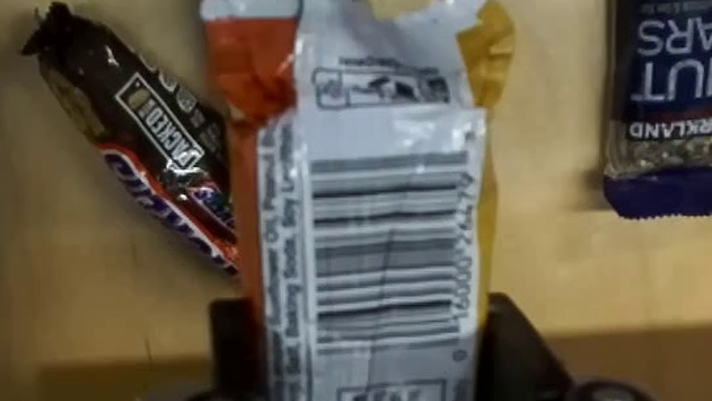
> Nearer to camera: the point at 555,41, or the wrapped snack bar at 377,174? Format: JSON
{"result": "wrapped snack bar at 377,174"}
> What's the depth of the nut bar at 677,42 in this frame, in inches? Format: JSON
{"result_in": 12.2}
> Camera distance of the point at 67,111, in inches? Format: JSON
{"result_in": 11.5}
